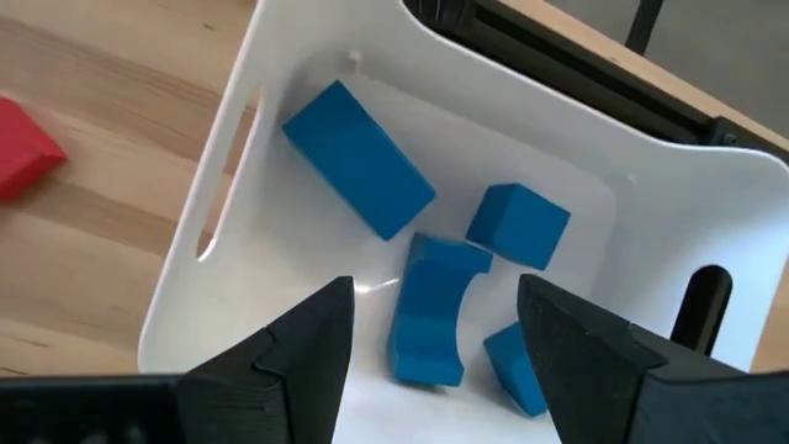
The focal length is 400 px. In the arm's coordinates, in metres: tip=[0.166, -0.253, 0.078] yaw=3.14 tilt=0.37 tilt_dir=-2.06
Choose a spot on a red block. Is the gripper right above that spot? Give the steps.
Red block: at (31, 153)
Going straight down, the gripper lands at: (391, 256)
Error right in the image: about -0.143 m
Error up in the image: about 0.044 m
Image right, in the arm's axes = (cos(yaw), sin(yaw)) = (cos(3.14), sin(3.14)) = (-1.000, 0.002)
Image up, in the arm's axes = (-sin(yaw), cos(yaw)) = (-0.002, -1.000)
Move = error right * image right + error up * image up = -0.143 * (-1.000, 0.002) + 0.044 * (-0.002, -1.000) = (0.143, -0.044) m
Target = tip + move = (0.166, -0.253) + (0.143, -0.044) = (0.309, -0.297) m
Length of the move = sqrt(0.143^2 + (-0.044)^2) = 0.150 m
Lined up (within 0.02 m)? 0.150 >= 0.02, so no
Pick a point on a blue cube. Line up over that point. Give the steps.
Blue cube: at (333, 131)
Going straight down, the gripper lands at: (391, 256)
Error right in the image: about -0.029 m
Error up in the image: about 0.053 m
Image right, in the arm's axes = (cos(yaw), sin(yaw)) = (cos(3.14), sin(3.14)) = (-1.000, 0.002)
Image up, in the arm's axes = (-sin(yaw), cos(yaw)) = (-0.002, -1.000)
Move = error right * image right + error up * image up = -0.029 * (-1.000, 0.002) + 0.053 * (-0.002, -1.000) = (0.029, -0.053) m
Target = tip + move = (0.166, -0.253) + (0.029, -0.053) = (0.195, -0.306) m
Length of the move = sqrt(0.029^2 + (-0.053)^2) = 0.060 m
Already lined up (within 0.02 m)? 0.060 >= 0.02, so no
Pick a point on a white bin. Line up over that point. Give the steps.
White bin: at (678, 207)
Going straight down, the gripper lands at: (391, 256)
Error right in the image: about 0.128 m
Error up in the image: about 0.024 m
Image right, in the arm's axes = (cos(yaw), sin(yaw)) = (cos(3.14), sin(3.14)) = (-1.000, 0.002)
Image up, in the arm's axes = (-sin(yaw), cos(yaw)) = (-0.002, -1.000)
Move = error right * image right + error up * image up = 0.128 * (-1.000, 0.002) + 0.024 * (-0.002, -1.000) = (-0.128, -0.024) m
Target = tip + move = (0.166, -0.253) + (-0.128, -0.024) = (0.038, -0.277) m
Length of the move = sqrt((-0.128)^2 + (-0.024)^2) = 0.130 m
Already lined up (within 0.02 m)? 0.130 >= 0.02, so no
